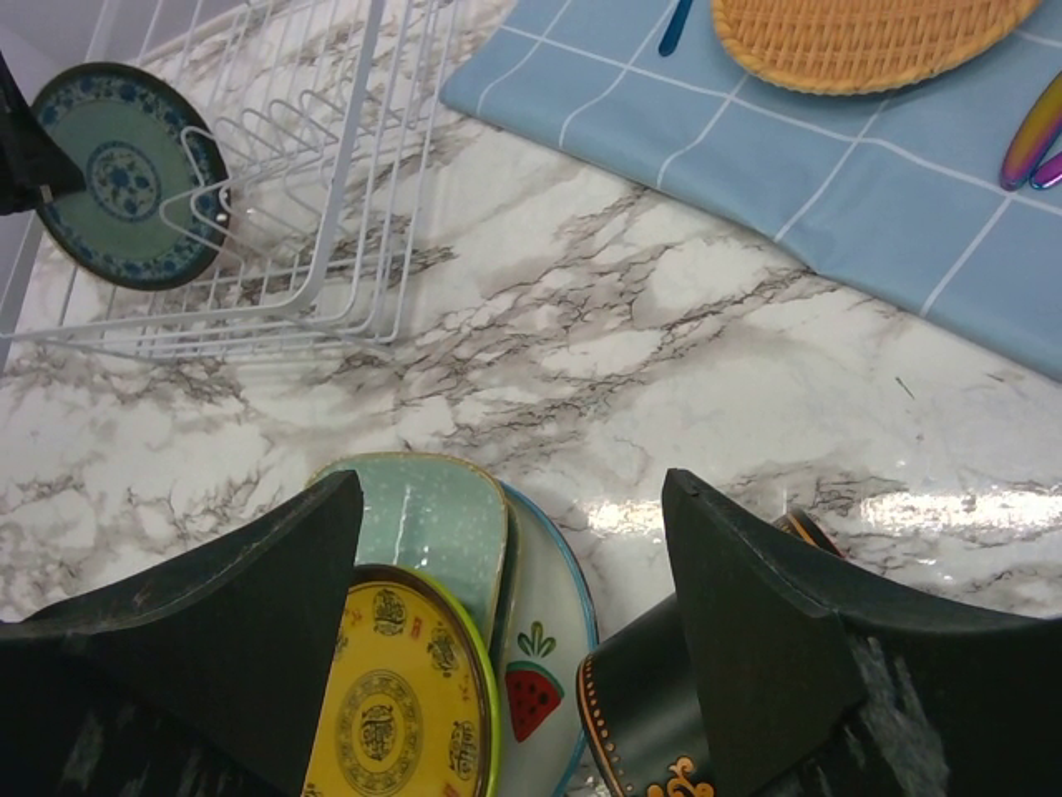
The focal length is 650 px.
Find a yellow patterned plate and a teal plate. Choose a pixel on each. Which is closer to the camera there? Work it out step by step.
Yellow patterned plate: pixel (407, 726), depth ≈ 29.8 cm
Teal plate: pixel (120, 123), depth ≈ 45.1 cm
Comparison: 29.8 < 45.1
Answer: yellow patterned plate
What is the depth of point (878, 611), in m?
0.069
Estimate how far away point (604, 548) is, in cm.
35.2
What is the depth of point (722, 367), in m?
0.353
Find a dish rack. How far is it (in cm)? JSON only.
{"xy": [316, 92], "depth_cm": 57.6}
